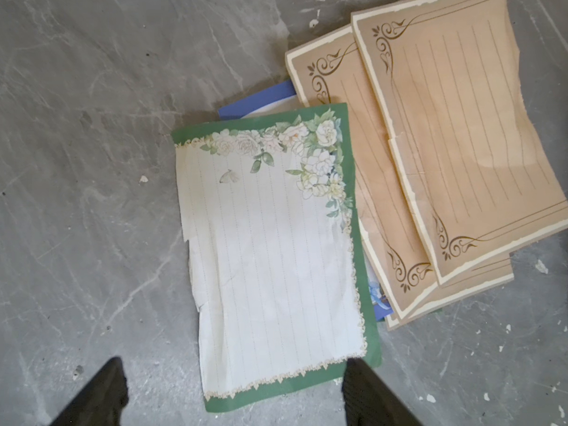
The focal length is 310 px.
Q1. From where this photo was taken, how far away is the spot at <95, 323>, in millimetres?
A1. 171

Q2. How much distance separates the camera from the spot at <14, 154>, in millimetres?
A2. 151

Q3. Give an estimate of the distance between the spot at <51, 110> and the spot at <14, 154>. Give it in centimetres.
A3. 3.1

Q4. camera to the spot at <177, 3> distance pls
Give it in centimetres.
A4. 18.5

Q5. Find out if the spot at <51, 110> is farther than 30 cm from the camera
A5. nope

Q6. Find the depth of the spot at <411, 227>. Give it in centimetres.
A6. 24.4

